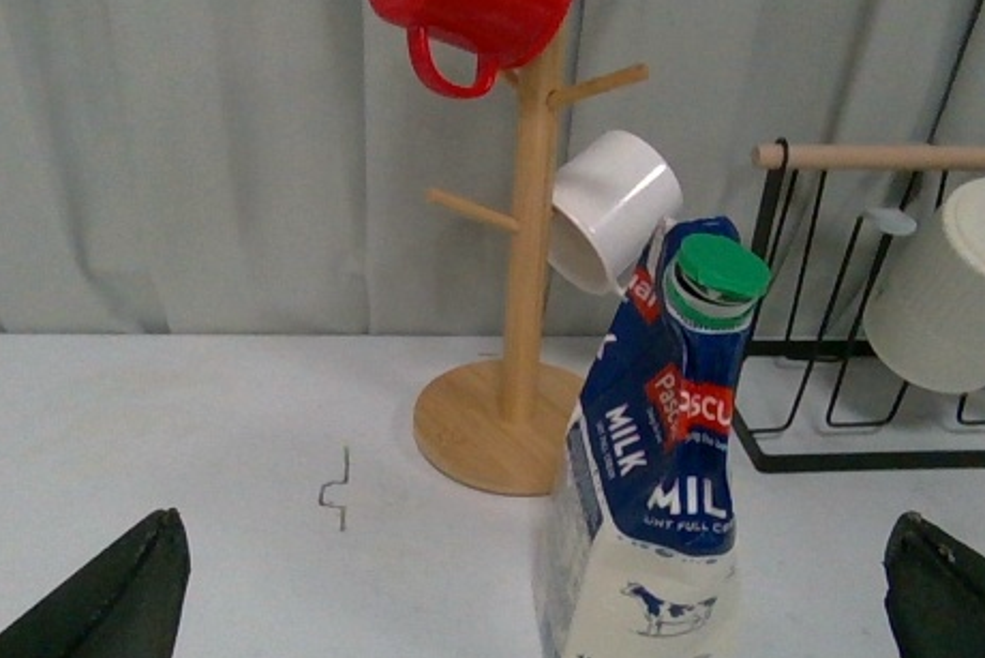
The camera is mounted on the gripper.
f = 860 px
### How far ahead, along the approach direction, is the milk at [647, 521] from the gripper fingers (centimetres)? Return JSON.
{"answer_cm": 14.7}

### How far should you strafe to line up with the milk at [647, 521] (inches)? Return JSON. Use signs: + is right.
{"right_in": 2.5}

